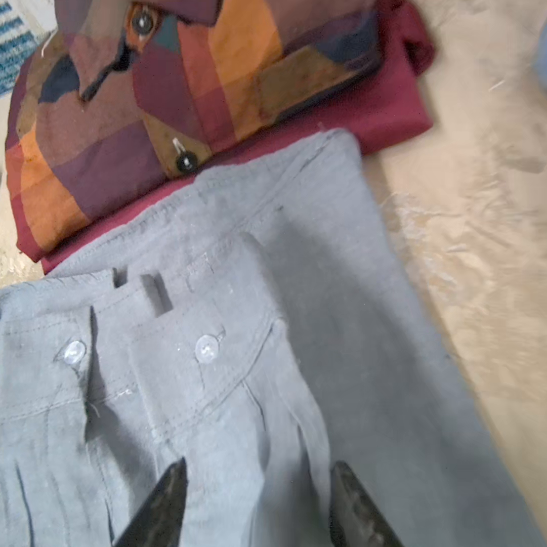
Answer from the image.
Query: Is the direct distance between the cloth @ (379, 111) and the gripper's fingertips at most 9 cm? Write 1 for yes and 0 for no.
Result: 0
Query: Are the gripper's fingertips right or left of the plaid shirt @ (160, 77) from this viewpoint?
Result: right
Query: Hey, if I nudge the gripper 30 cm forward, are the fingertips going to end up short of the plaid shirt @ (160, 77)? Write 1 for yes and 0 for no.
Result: 0
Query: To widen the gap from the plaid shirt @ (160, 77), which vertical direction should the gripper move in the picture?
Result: down
